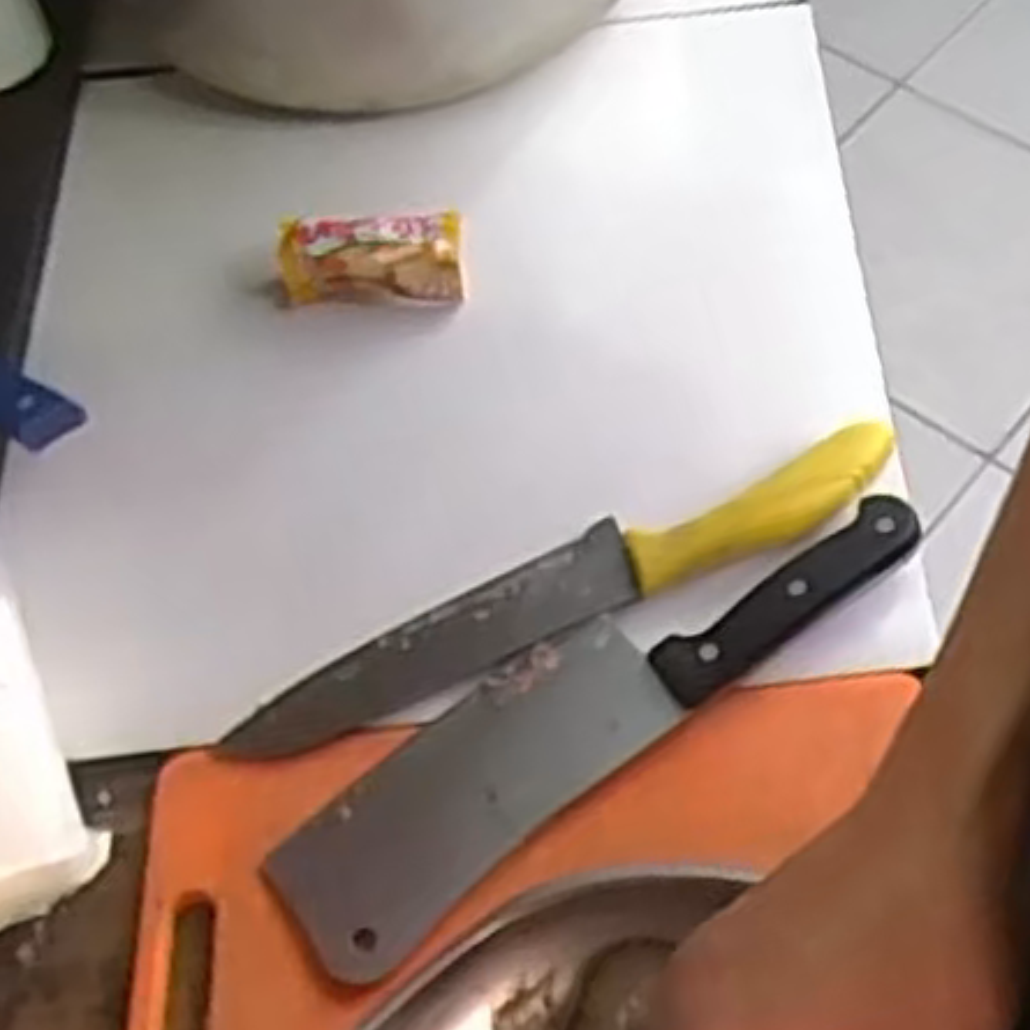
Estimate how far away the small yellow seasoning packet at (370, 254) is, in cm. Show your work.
Opposite edges: (274, 261), (464, 261)
True size ≈ 9.0 cm
Apparent size = 464 − 274 = 190 px
Focal length ≈ 1540 px
Depth = focal length × true size / apparent size = 1540 × 9.0 / 190 = 72.9 cm
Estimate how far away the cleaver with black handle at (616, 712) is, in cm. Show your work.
Opposite edges: (310, 959), (889, 495)
True size ≈ 29.2 cm
Apparent size = √((889 − 310)² + (959 − 495)²) = 742 px
Depth = focal length × true size / apparent size = 1540 × 29.2 / 742 = 60.6 cm
